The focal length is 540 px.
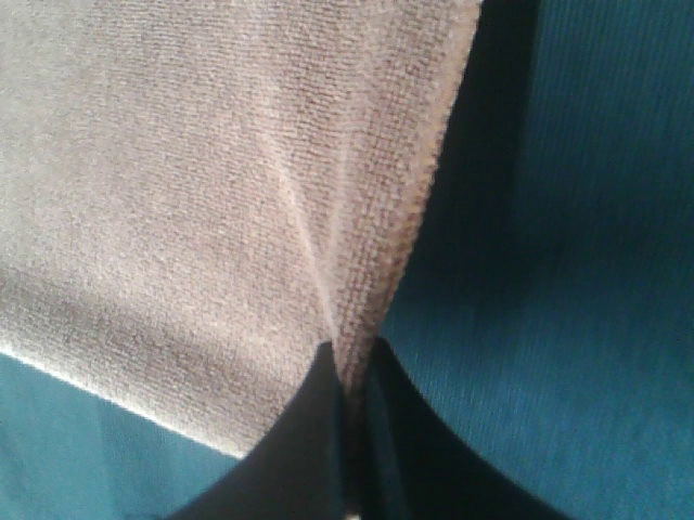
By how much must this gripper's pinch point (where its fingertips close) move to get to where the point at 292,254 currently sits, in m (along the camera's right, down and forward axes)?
(-0.014, -0.028, 0.020)

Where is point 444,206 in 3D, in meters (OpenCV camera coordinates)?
(0.024, -0.009, 0.132)

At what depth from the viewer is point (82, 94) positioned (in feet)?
0.542

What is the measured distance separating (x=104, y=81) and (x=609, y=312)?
0.492ft

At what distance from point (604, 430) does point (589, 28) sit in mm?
92

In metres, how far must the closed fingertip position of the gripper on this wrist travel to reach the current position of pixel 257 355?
0.036

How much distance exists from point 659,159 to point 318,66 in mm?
78

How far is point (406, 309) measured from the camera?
0.146m

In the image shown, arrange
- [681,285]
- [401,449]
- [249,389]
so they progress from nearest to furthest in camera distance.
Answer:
1. [401,449]
2. [681,285]
3. [249,389]

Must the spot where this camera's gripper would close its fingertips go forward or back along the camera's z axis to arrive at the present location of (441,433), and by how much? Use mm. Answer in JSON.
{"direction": "back", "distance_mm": 40}

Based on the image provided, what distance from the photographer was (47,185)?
0.565ft

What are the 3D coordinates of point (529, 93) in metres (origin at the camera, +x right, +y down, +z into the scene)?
(0.038, -0.031, 0.115)

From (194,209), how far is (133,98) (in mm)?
38

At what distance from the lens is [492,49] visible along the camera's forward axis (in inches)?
4.53

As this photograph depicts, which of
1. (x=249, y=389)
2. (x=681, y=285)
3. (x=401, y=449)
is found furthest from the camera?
(x=249, y=389)

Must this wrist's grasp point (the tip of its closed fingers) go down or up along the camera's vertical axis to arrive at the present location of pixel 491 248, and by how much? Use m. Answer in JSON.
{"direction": "up", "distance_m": 0.030}

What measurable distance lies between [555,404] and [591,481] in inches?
0.87

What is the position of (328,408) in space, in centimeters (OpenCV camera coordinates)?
(-0.3, 2.7, 8.7)

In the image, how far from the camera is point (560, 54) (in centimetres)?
11.0

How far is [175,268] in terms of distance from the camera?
6.11 inches

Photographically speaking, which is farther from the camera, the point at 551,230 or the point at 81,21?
the point at 81,21

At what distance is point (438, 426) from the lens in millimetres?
83

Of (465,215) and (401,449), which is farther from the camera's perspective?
(465,215)

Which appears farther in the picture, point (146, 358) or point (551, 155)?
point (146, 358)

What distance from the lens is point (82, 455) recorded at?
9.94 inches

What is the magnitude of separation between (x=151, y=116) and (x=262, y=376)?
0.080 m

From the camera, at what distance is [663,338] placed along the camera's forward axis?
0.118 metres
